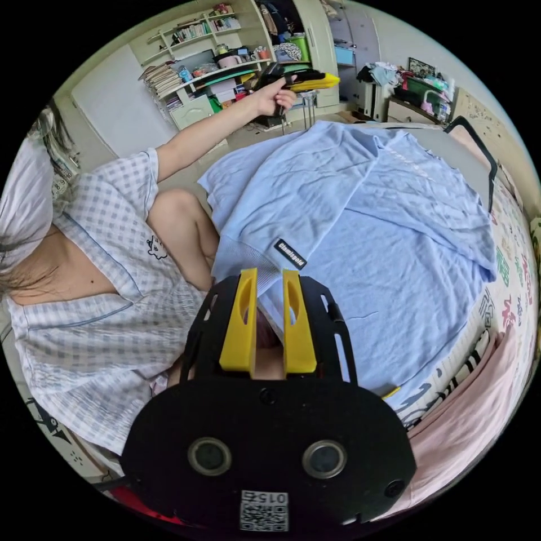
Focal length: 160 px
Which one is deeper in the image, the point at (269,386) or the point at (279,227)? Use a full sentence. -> Of the point at (279,227) and the point at (269,386), the camera is farther from the point at (279,227).
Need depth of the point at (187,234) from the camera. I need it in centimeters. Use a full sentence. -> Relative to the camera, the point at (187,234) sits at a depth of 42.1 centimetres.
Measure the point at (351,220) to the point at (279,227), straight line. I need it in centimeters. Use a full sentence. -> From the point at (351,220) to the point at (279,227) it is 12.0 centimetres.
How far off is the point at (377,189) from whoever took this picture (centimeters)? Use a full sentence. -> The point at (377,189) sits 23.0 centimetres from the camera.
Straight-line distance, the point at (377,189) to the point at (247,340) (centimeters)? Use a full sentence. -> A straight line from the point at (377,189) to the point at (247,340) would be 32.7 centimetres long.
